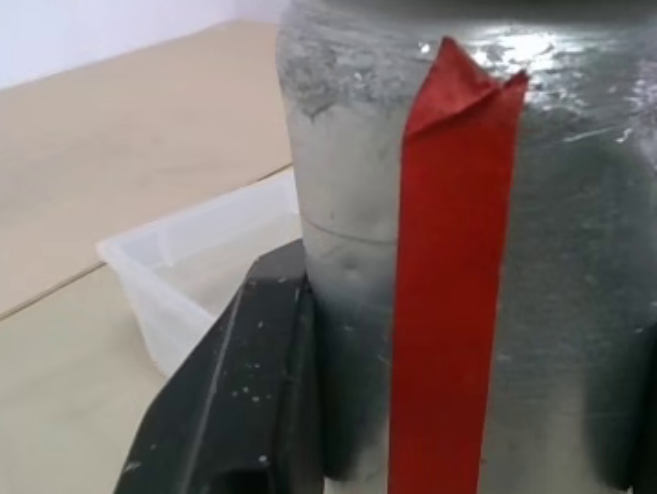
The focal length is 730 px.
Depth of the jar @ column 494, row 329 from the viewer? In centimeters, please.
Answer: 6.6 cm
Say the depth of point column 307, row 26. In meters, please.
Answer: 0.068 m
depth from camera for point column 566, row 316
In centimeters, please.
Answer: 6.6 cm
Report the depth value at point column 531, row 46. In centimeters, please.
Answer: 6.0 cm
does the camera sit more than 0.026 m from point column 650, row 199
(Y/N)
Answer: Y
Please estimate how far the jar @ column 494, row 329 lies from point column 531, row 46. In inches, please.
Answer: 1.0 in
